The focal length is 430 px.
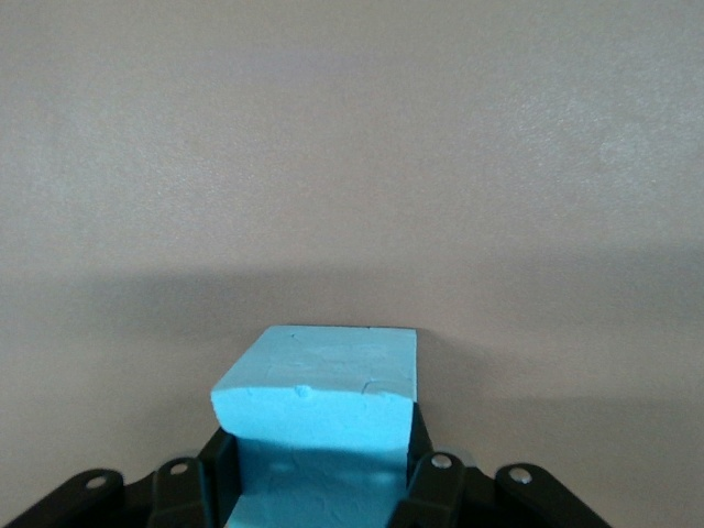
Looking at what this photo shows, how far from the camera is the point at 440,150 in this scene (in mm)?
171

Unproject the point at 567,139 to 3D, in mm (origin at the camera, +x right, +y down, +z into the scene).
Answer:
(82, -49, 164)

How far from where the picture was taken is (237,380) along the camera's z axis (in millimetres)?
125

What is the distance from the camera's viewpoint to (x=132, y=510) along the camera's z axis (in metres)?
0.10

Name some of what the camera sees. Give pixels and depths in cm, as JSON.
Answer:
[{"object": "blue block", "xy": [319, 424], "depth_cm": 11.9}]

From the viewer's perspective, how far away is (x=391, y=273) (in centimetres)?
17.9

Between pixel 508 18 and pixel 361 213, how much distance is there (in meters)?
0.09

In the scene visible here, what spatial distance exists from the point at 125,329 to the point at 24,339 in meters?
0.06

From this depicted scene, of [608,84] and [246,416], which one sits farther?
[608,84]

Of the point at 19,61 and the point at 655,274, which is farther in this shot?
the point at 19,61

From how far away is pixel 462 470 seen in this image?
4.33 inches

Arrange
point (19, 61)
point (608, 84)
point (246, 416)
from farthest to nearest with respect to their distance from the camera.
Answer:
1. point (19, 61)
2. point (608, 84)
3. point (246, 416)

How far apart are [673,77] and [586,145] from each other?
0.123ft

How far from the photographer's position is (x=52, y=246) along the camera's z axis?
20.1 cm

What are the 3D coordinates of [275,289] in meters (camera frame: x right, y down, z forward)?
(-0.035, 0.011, 0.187)

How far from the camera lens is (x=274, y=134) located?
180mm

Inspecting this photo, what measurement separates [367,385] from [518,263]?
0.09m

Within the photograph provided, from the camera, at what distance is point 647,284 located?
0.542 ft
